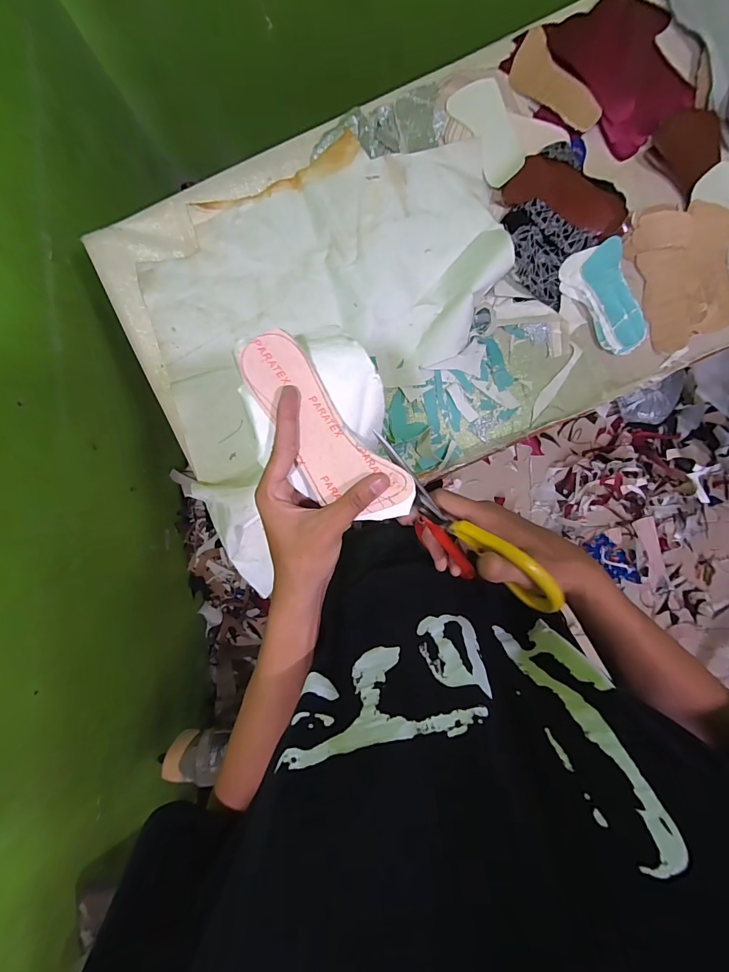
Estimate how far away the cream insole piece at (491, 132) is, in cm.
61.0
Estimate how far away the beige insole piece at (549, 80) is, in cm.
61.1
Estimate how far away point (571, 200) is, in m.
0.600
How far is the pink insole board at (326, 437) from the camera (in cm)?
30.2
